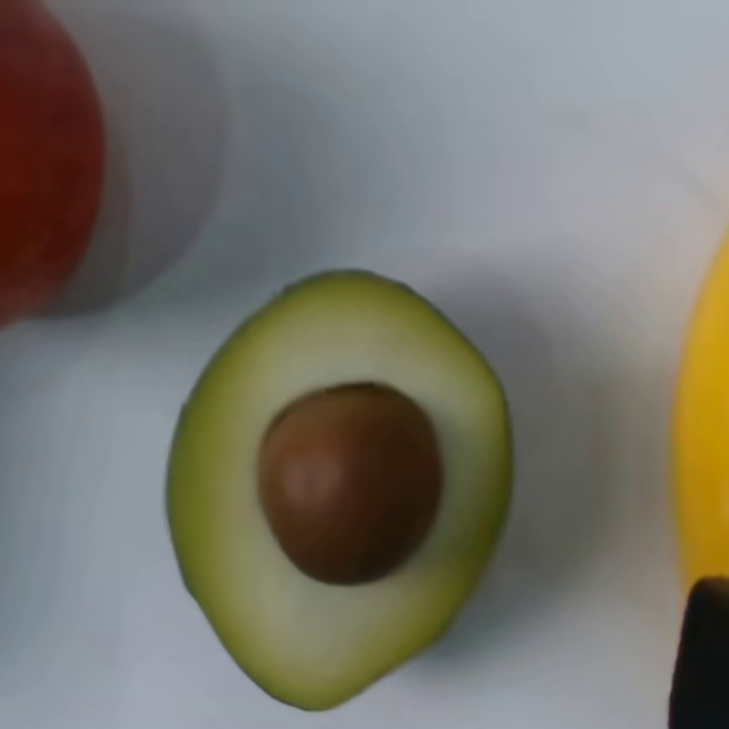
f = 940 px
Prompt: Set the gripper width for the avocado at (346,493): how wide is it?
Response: 7.3 cm.

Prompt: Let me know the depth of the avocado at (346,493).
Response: 16.2 cm.

